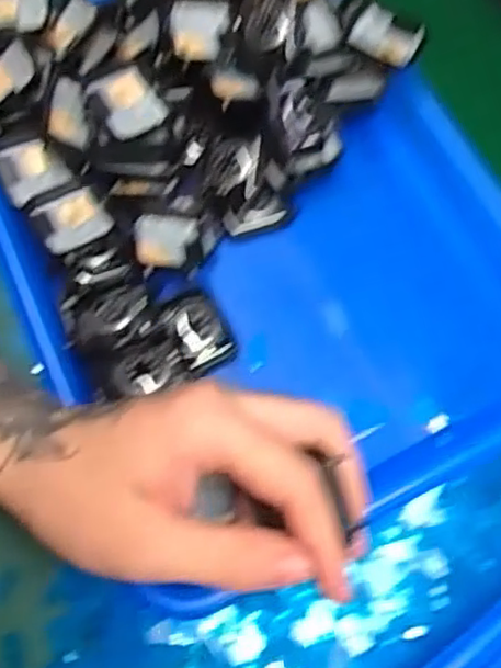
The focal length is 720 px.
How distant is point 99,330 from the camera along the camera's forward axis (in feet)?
1.126

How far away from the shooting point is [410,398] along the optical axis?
0.373 meters

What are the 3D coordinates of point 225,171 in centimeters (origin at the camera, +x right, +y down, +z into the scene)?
(-1.3, -8.7, 37.8)

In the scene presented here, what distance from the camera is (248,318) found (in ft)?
1.255

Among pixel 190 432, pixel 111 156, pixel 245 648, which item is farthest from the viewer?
pixel 111 156

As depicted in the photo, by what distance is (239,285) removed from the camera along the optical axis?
38.6 centimetres

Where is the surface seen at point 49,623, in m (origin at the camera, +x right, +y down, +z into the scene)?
(-0.087, 0.123, 0.333)

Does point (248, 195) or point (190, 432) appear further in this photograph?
point (248, 195)

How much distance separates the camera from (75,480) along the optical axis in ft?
0.862

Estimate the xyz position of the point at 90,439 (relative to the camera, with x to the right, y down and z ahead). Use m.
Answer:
(-0.058, 0.037, 0.268)

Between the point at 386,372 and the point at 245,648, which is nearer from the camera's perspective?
the point at 245,648

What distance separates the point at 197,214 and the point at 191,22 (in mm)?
107

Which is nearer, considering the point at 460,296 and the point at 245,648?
the point at 245,648

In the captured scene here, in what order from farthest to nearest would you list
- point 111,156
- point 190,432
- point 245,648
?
point 111,156, point 245,648, point 190,432

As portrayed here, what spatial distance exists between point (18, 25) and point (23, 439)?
244 millimetres

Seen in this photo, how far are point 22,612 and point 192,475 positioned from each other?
0.129m

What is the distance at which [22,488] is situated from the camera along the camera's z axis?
27.1cm

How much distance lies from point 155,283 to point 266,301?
65mm

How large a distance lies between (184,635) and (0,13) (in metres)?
0.336

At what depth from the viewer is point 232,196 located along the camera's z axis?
1.247 ft

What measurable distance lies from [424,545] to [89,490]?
0.542ft

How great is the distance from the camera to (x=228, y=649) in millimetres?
334

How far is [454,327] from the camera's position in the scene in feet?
1.240
